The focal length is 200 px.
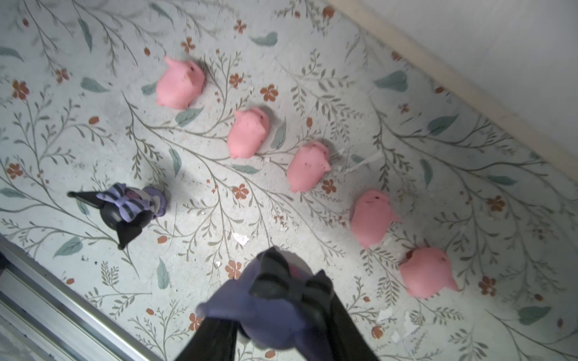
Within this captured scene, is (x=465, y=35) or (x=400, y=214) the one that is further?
(x=400, y=214)

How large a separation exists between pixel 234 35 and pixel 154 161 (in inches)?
5.63

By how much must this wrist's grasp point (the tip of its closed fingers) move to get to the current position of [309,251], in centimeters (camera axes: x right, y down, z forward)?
(3.2, 2.0, 10.8)

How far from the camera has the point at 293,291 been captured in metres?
0.075

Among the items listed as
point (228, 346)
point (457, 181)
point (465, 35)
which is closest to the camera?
point (228, 346)

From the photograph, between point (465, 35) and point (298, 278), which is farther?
point (465, 35)

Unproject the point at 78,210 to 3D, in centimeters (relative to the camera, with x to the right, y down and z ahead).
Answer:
(-20.5, 3.3, 20.8)

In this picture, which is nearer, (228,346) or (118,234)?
(228,346)

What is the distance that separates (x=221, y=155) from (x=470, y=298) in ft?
0.916

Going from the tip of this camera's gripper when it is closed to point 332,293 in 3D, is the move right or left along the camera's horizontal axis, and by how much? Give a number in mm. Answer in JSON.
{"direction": "right", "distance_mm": 23}

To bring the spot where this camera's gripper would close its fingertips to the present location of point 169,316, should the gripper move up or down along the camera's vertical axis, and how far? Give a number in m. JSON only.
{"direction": "down", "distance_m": 0.084}

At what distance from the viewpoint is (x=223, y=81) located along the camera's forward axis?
0.202m

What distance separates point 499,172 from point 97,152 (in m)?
0.399

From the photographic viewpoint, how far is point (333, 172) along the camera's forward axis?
0.201 m

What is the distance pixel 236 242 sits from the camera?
0.204 metres

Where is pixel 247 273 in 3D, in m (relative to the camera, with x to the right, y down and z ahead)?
(-0.013, 0.039, 0.087)

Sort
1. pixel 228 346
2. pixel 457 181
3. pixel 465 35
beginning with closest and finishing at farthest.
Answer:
pixel 228 346 → pixel 465 35 → pixel 457 181

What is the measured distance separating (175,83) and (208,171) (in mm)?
79

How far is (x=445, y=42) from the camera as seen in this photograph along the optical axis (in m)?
0.133

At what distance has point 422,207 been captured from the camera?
19.9 centimetres

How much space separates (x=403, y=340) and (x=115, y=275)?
29.7 centimetres

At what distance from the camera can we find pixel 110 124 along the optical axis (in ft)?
0.675

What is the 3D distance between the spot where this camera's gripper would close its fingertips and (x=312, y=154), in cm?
11.0

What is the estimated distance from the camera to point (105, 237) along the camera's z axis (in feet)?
0.680

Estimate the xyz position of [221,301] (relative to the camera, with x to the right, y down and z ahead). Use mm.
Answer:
(-22, 45, 77)

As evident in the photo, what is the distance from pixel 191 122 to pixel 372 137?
0.593ft

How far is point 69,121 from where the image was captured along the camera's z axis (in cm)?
20.7
